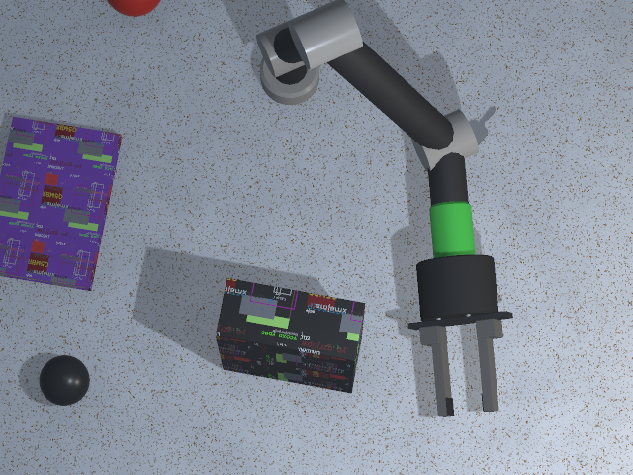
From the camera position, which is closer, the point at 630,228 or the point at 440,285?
the point at 440,285

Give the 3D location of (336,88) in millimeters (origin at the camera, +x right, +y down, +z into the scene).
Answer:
(24, -176, 2473)

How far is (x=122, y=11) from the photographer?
2458 millimetres

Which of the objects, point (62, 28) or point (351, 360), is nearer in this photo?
point (351, 360)

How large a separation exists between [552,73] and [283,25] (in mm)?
342

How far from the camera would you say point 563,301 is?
2.408 meters

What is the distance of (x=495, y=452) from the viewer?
2.364 m

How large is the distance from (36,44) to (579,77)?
645mm

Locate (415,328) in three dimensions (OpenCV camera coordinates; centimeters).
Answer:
(10.8, 9.8, 227.7)

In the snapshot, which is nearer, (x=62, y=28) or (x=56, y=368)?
(x=56, y=368)

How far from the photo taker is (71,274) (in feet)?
7.872

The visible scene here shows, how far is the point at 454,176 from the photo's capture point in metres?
2.270

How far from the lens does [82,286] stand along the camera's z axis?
94.33 inches

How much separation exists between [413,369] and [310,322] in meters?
0.223

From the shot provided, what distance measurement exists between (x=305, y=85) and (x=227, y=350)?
352 millimetres

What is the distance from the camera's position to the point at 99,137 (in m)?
2.441

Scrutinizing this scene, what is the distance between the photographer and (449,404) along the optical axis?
2258mm

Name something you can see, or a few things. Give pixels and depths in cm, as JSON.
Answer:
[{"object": "key", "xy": [480, 125], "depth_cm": 245.8}, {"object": "book", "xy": [54, 201], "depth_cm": 242.1}]
